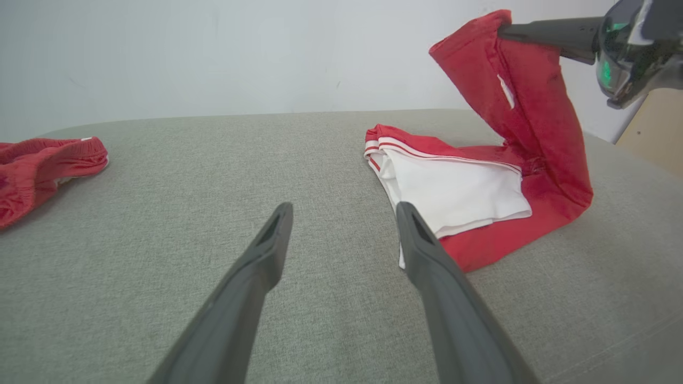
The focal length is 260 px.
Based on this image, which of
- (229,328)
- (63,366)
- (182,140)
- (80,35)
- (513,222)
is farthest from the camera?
(80,35)

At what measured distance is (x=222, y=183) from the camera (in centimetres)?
26.5

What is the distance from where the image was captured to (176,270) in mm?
187

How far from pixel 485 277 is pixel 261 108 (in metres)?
0.601

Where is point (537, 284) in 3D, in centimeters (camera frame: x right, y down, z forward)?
(15.7, 8.0, 20.4)

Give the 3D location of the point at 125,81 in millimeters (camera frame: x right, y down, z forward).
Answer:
(-461, -222, 548)

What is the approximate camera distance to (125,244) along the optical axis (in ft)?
0.661

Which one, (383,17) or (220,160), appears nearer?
(220,160)

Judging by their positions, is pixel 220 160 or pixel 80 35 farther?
pixel 80 35

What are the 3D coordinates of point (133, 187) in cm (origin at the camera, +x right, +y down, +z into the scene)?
(-20.5, 0.3, 25.5)

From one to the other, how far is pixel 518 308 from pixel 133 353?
0.252 meters

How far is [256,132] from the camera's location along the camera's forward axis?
0.369m

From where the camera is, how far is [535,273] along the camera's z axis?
21.1 cm

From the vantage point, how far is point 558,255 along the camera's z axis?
0.228 m

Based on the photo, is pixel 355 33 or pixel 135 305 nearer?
pixel 135 305

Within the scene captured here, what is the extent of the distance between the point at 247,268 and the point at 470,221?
0.689 feet

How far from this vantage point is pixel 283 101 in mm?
651

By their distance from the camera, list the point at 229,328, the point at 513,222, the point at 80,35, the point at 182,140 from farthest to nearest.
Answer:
1. the point at 80,35
2. the point at 182,140
3. the point at 513,222
4. the point at 229,328

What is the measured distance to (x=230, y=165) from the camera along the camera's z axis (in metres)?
0.293

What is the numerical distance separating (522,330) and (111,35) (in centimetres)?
77.3

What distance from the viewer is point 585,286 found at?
20.6 centimetres

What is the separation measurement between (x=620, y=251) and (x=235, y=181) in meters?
0.386

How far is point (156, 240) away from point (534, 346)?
28.4 centimetres
